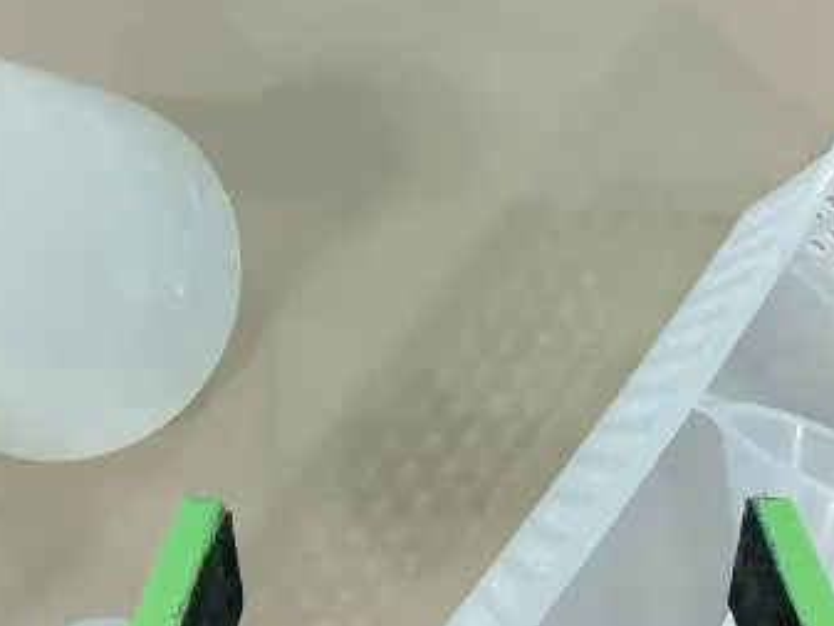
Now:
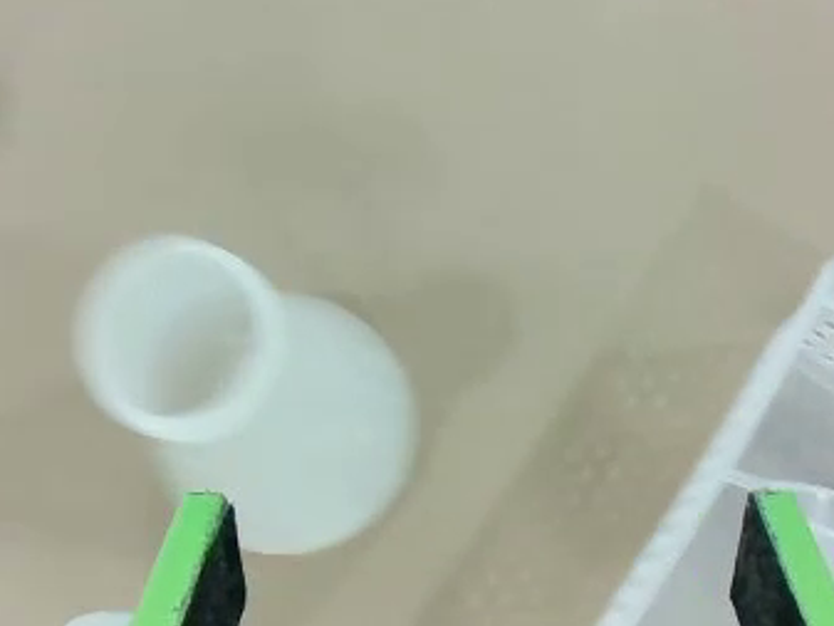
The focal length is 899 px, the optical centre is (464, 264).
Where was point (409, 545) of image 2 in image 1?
[234, 451]
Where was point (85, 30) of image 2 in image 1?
out of view
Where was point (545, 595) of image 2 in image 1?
[417, 532]
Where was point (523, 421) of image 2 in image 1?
[402, 290]
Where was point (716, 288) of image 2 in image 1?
[678, 135]
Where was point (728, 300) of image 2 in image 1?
[692, 153]
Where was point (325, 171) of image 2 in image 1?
out of view
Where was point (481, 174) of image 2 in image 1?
out of view
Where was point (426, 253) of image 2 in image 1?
[290, 48]
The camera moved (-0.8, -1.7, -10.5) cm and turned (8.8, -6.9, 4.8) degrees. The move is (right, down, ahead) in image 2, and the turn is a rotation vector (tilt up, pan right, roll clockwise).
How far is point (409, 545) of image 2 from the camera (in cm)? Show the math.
Same point in image 1: (234, 451)
Lens distortion: too large to triangulate
Depth by eye ≈ 35.2 cm
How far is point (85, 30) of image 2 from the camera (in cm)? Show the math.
Same point in image 1: out of view, so can't triangulate
Depth by eye ≈ 40.7 cm
